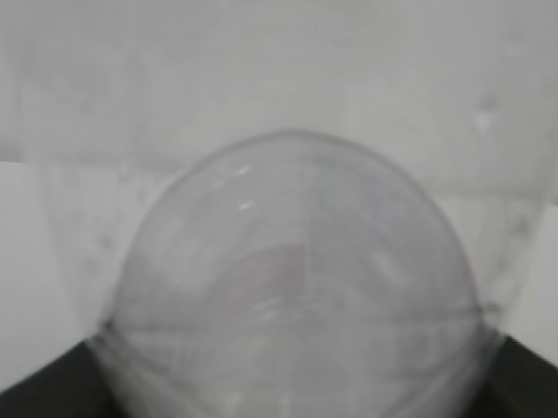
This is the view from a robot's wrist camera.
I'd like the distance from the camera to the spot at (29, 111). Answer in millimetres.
Close to 338 millimetres.
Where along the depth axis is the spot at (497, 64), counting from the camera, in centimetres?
Close to 30.9 centimetres.
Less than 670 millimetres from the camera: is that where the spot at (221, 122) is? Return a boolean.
true
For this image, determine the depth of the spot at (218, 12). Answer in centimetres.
30.6 centimetres or so.
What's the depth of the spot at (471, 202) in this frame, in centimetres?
Looks like 34.0 centimetres.
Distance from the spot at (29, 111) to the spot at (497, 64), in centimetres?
Straight line: 30.7 centimetres.
